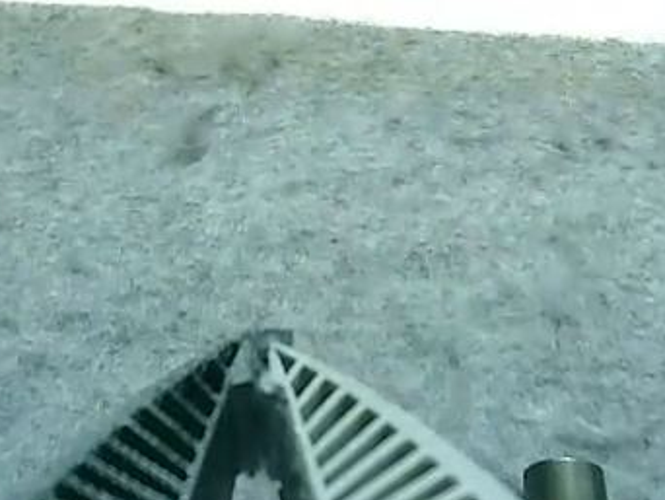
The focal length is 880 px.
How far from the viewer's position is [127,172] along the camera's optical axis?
0.28 m

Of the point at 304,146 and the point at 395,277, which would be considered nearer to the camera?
the point at 395,277

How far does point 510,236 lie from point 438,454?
16.2 centimetres

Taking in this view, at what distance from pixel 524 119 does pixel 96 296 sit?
148 millimetres

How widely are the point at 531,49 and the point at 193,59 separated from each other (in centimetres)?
12.1

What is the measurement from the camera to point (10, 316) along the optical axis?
0.24 meters

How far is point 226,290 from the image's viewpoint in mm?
246

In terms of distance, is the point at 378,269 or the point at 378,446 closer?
the point at 378,446

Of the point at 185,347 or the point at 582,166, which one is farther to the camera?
the point at 582,166

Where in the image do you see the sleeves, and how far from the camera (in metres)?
(574, 497), 0.195 metres

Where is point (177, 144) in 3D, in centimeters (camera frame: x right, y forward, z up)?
(-5.0, 28.3, 3.4)

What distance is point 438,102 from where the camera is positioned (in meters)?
0.30

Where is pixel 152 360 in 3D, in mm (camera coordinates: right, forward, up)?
(-48, 233, -29)

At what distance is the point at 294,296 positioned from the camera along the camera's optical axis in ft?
0.81

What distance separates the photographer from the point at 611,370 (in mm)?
230

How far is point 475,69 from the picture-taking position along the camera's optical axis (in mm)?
307

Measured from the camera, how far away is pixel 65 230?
0.26m

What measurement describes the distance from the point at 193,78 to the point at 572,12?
14.3cm
